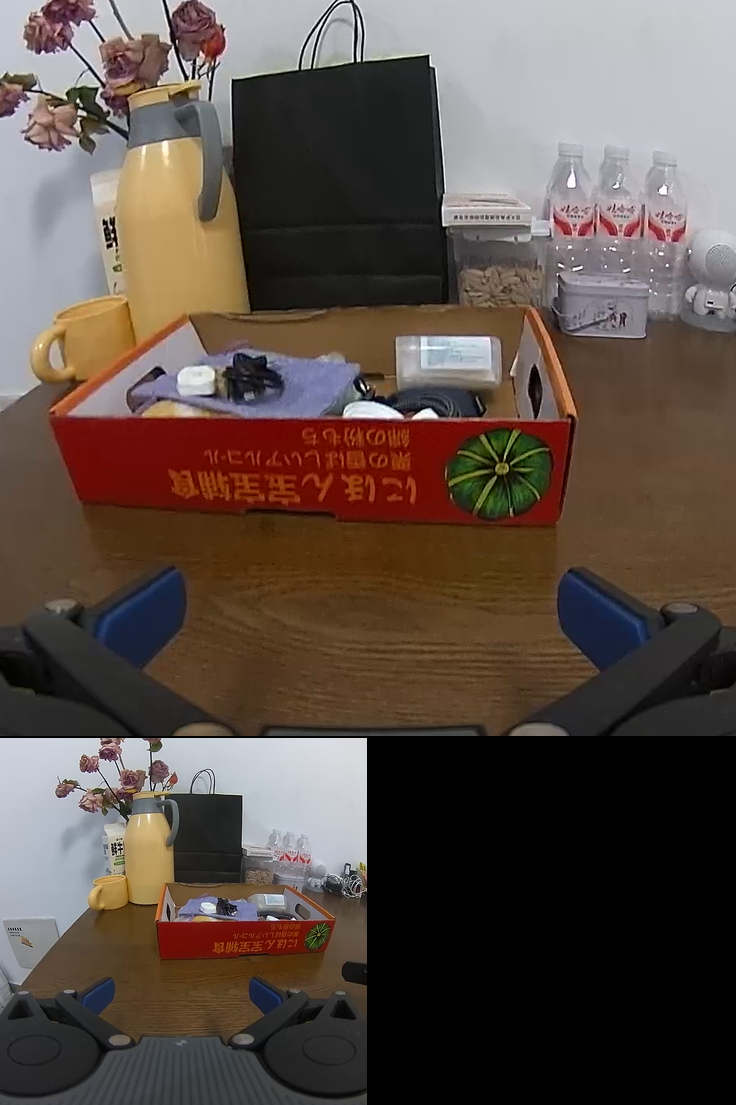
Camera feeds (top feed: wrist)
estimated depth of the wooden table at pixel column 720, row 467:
36 cm
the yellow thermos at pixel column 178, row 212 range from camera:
56 cm
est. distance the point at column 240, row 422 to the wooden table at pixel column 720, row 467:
33 cm
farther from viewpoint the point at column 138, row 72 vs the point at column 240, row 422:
the point at column 138, row 72
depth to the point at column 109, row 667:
6 cm
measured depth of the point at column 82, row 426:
34 cm
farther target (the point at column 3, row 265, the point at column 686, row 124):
the point at column 3, row 265
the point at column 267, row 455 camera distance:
32 cm
